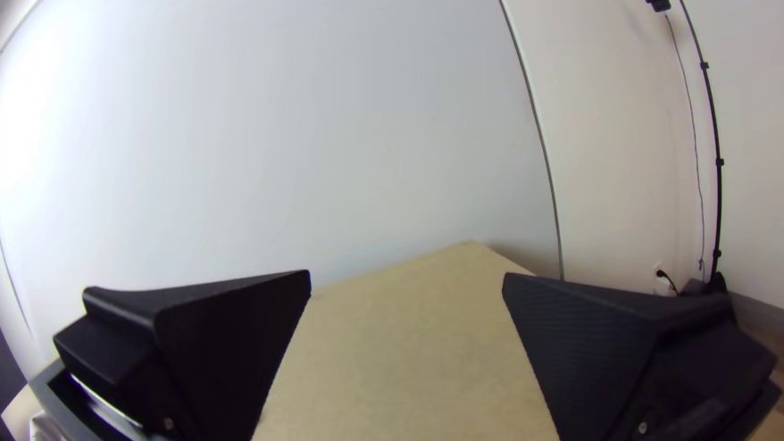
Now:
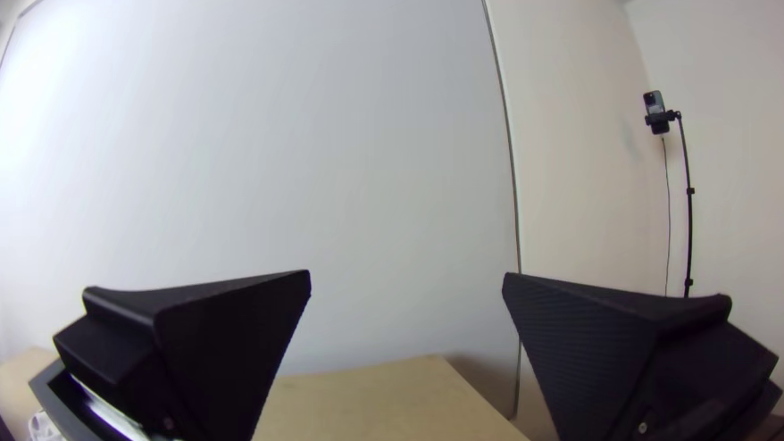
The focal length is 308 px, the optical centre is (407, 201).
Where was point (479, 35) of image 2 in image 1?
out of view
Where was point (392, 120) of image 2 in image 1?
[383, 11]
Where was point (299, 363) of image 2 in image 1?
[329, 274]
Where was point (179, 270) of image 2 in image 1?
[194, 203]
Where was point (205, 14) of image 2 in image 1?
out of view
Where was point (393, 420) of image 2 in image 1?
[430, 304]
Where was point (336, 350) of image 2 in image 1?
[365, 252]
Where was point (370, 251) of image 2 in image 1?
[383, 138]
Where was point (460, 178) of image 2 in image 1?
[464, 56]
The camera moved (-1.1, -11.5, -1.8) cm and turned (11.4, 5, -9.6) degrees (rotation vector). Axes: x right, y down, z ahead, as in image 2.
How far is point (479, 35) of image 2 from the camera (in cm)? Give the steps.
In image 1: out of view, so can't triangulate
Depth by eye ≈ 72.0 cm
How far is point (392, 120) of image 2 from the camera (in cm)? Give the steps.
In image 1: (383, 11)
Lens distortion: too large to triangulate
Depth by eye ≈ 63.8 cm
